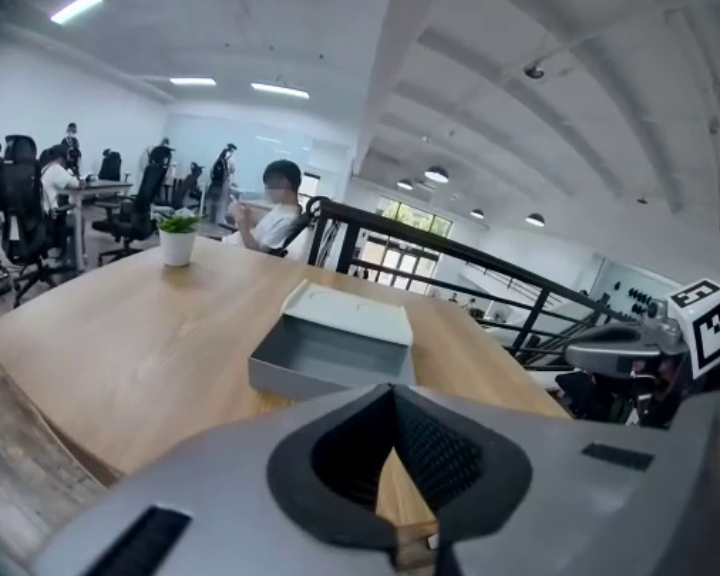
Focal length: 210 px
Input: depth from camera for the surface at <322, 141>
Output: Roughly 186.2 inches from the viewpoint.
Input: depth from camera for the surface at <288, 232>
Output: Roughly 49.5 inches from the viewpoint.
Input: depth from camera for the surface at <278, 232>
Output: Roughly 49.0 inches from the viewpoint.
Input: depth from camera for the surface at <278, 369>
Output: Roughly 11.1 inches from the viewpoint.
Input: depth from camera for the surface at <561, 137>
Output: Roughly 97.1 inches from the viewpoint.
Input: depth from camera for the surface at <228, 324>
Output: Roughly 16.6 inches from the viewpoint.
